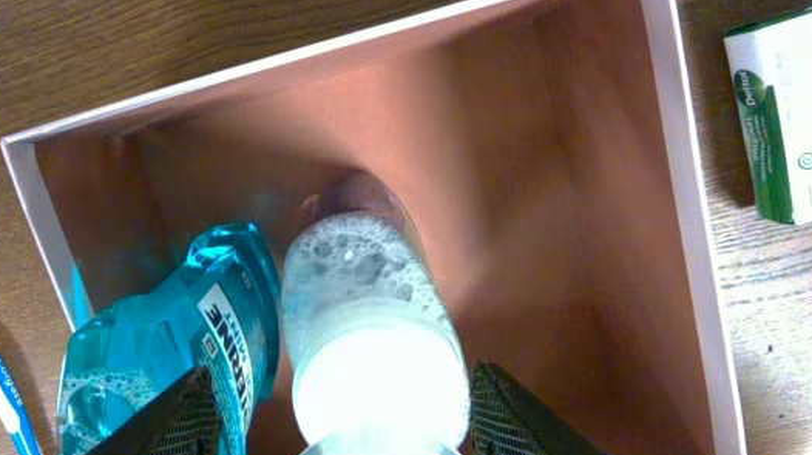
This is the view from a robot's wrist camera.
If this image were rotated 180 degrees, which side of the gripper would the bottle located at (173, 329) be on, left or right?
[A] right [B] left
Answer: [A]
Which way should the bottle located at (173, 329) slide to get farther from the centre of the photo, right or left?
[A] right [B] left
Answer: [B]
